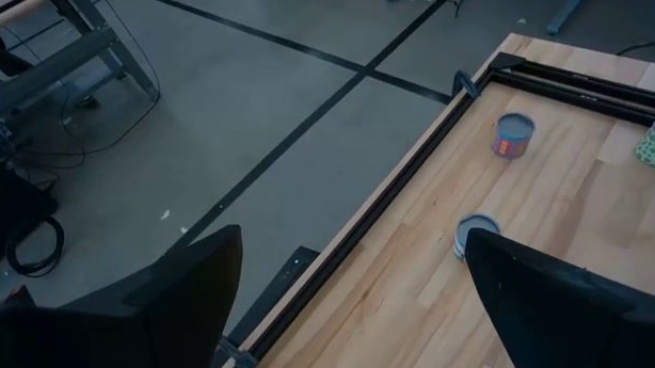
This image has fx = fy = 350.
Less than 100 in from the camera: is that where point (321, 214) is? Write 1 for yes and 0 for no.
1

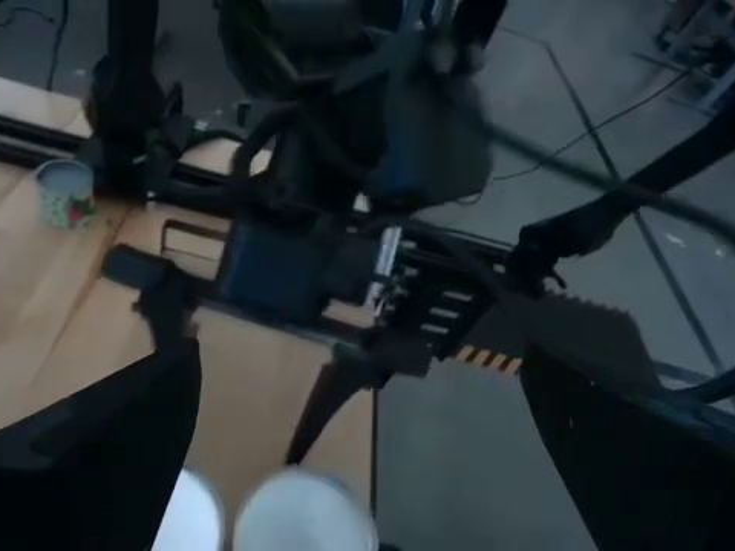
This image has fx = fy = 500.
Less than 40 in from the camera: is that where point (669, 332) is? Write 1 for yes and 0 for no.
0

